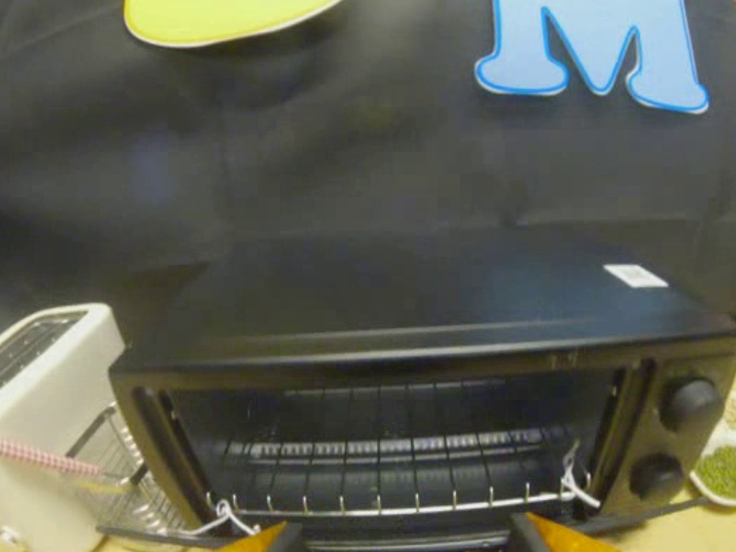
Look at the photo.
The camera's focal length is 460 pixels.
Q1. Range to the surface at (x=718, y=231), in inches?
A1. The camera is 19.2 in from the surface at (x=718, y=231).

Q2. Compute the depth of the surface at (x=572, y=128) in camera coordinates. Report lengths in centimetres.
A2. The camera is 46.2 cm from the surface at (x=572, y=128).

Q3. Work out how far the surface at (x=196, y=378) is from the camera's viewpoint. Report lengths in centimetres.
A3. That's 19.4 cm.

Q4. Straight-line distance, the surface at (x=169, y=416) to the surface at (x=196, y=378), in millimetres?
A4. It's about 47 mm.

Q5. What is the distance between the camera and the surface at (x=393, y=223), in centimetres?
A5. 49.3 cm.

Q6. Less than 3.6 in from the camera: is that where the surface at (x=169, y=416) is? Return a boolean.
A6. False

